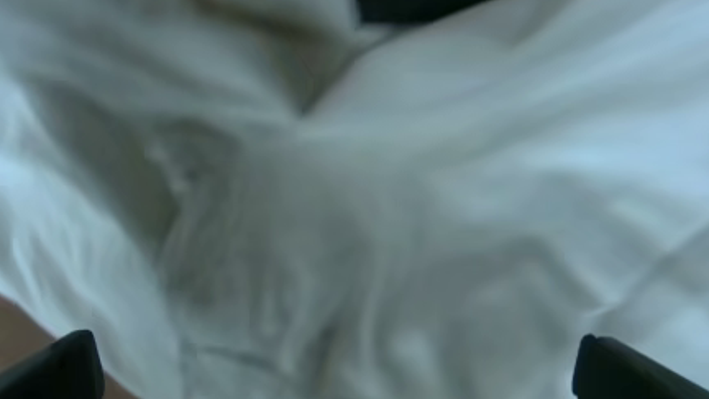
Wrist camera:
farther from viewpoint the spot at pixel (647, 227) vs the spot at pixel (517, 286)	The spot at pixel (517, 286)
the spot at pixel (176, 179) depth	223 mm
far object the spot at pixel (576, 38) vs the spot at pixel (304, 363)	The spot at pixel (304, 363)
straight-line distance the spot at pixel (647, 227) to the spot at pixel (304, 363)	140 mm
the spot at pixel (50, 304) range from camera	298 mm
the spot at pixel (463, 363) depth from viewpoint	183 mm
